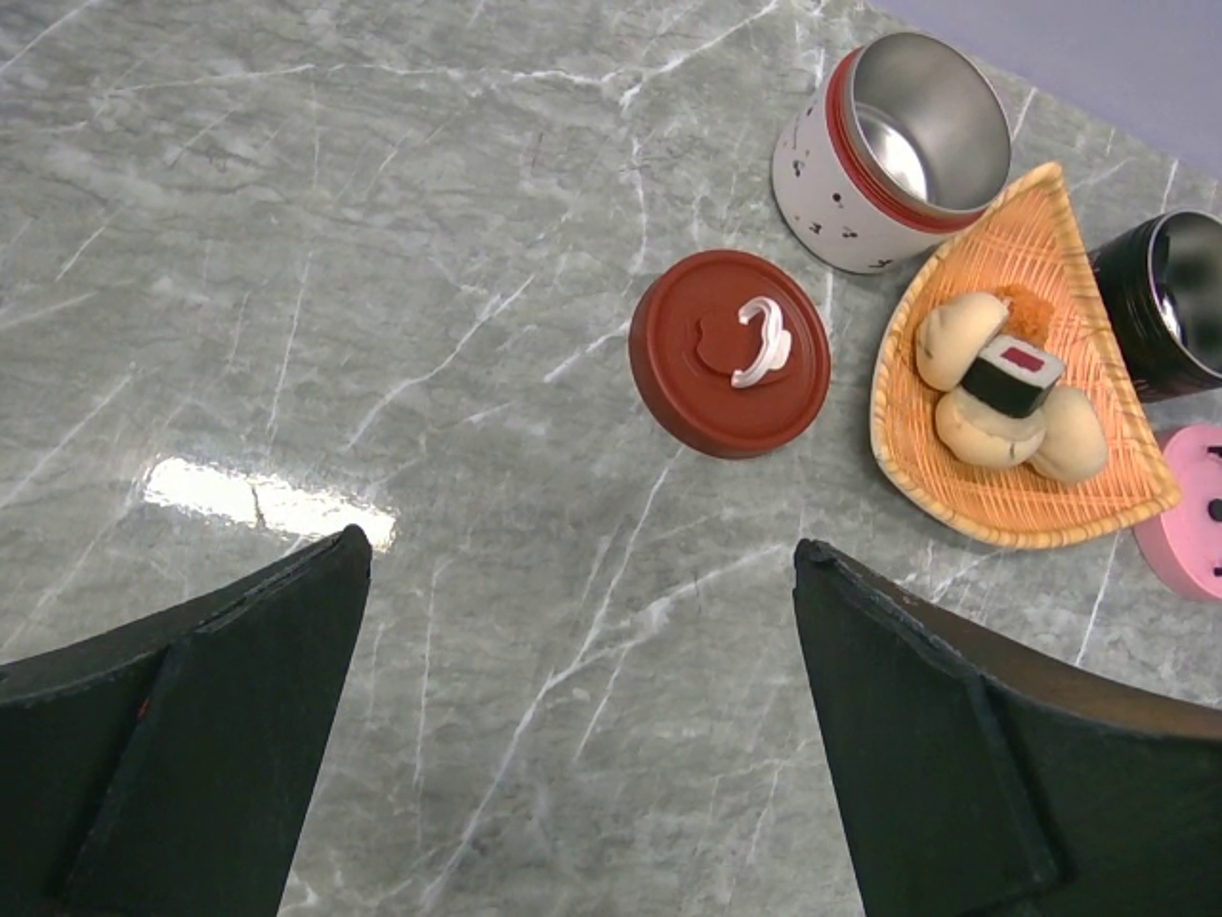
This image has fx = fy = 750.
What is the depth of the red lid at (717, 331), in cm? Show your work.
Actual size ~ 11.2 cm
Endpoints: (682, 260), (776, 448)
Size in the image = sqrt((776 - 682)**2 + (448 - 260)**2) = 210 px
Depth = focal length * actual size / size in the image = 750 * 11.2 / 210 = 40.0 cm
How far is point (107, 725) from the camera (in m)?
0.074
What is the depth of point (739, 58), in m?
0.467
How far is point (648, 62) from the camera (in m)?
0.443
